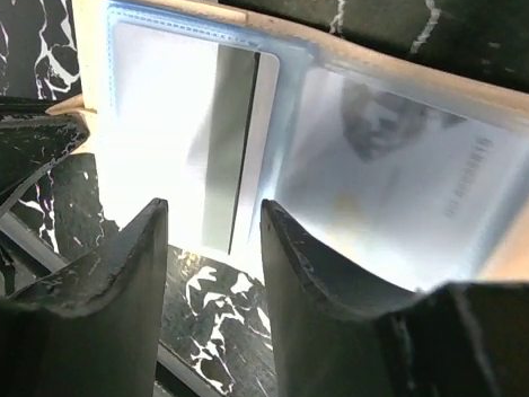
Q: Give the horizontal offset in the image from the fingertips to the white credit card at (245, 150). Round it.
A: 1 cm right
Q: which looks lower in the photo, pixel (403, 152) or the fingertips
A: the fingertips
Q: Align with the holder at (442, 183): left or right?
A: right
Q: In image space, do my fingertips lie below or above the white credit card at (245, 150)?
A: below
